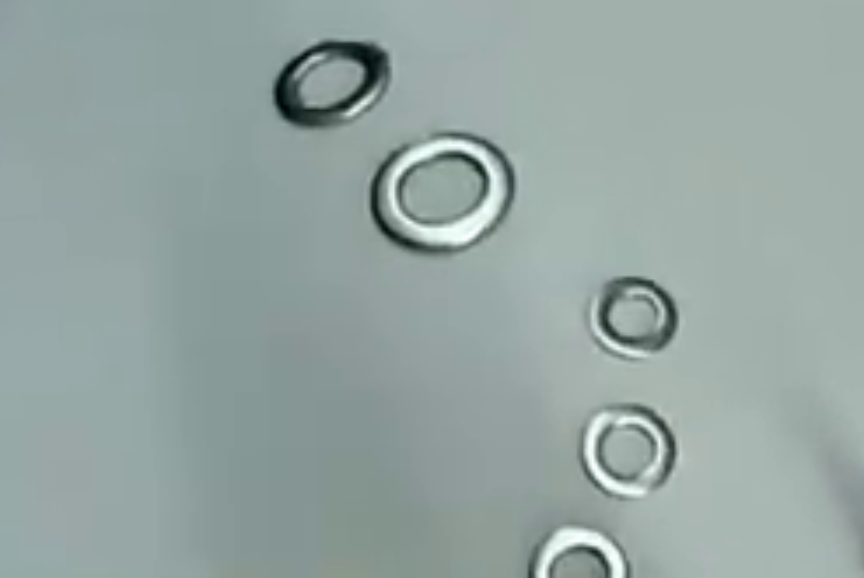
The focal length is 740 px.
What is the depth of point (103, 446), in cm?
15.7
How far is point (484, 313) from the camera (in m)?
0.17
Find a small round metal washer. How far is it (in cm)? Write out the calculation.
Location: (428, 236)
Edge pixels: (376, 192), (512, 192)
Size in the image = 512 − 376 = 136 px
Real size ≈ 3.5 cm
Depth = focal length × real size ÷ size in the image = 740 × 3.5 ÷ 136 = 19.0 cm
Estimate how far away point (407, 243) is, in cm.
18.0
